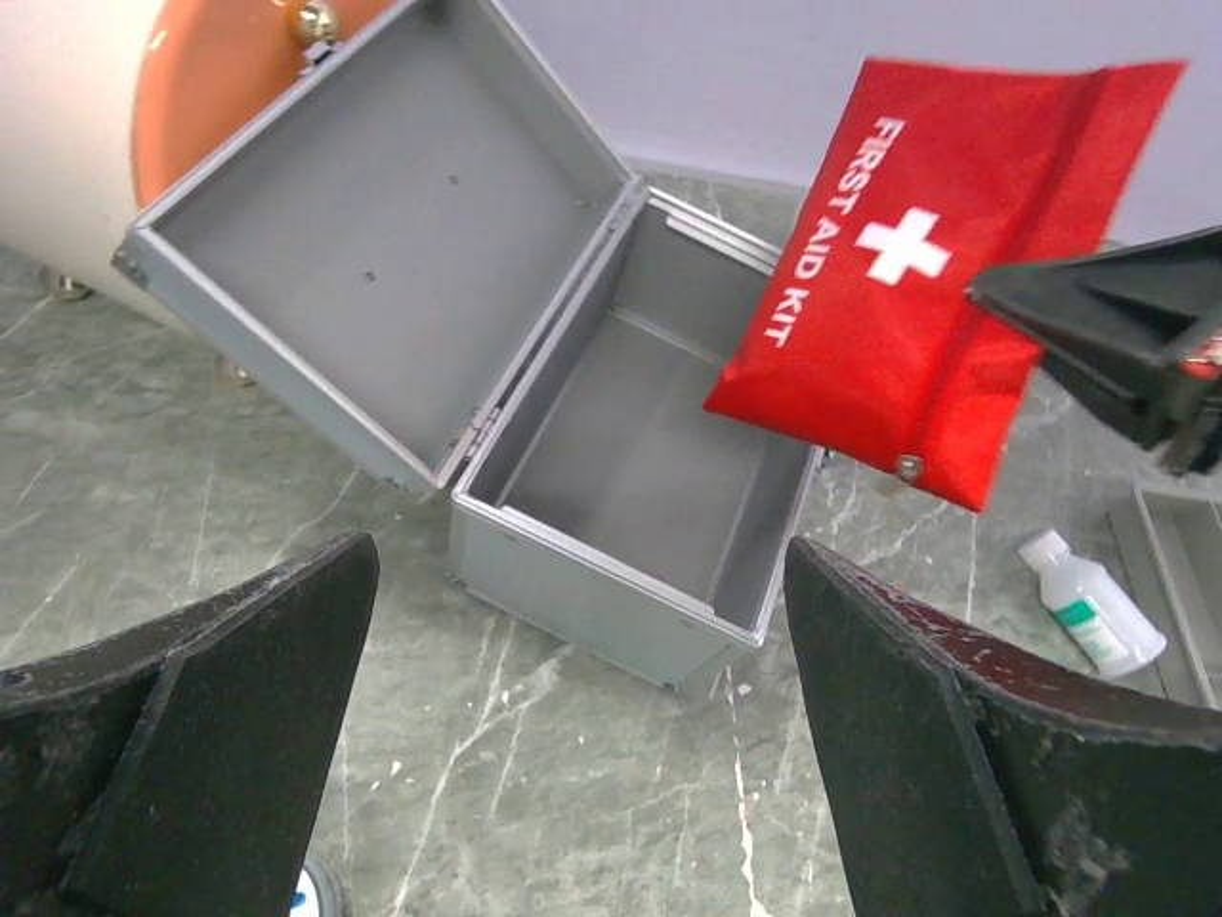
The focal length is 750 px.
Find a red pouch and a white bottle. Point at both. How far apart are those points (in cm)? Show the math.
Red pouch: at (957, 170), depth ≈ 31.1 cm
White bottle: at (1079, 591), depth ≈ 50.1 cm
Offset across the image ≈ 27.1 cm
Depth offset = 50.1 - 31.1 = 19.0 cm
Total distance = sqrt(offset across the image^2 + depth offset^2) = sqrt(27.1^2 + 19.0^2) = 33.1 cm
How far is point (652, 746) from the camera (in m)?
0.427
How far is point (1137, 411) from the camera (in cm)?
26.1
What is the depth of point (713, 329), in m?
0.544
